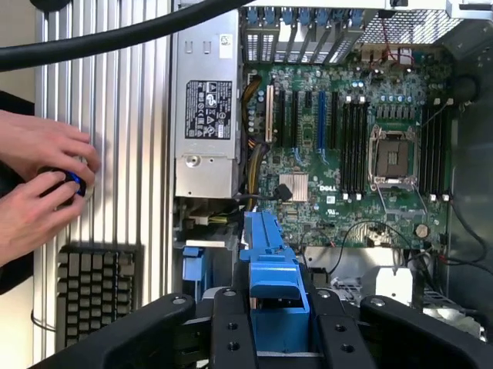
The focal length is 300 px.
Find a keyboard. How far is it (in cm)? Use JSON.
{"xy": [98, 287], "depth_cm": 47.3}
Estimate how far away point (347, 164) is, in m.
0.477
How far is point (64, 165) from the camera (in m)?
0.441
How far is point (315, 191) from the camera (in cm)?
48.2
